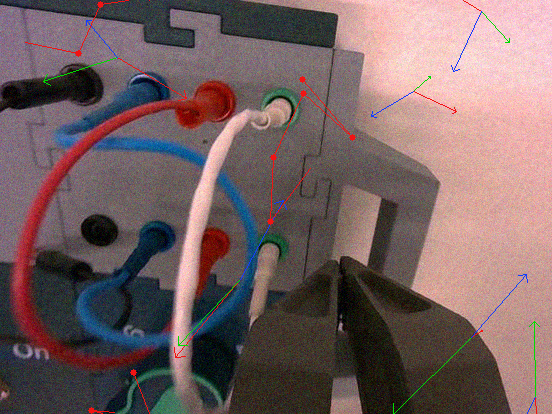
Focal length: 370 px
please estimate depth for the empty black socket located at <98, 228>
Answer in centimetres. 15.7 cm
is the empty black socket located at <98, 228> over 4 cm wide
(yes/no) No
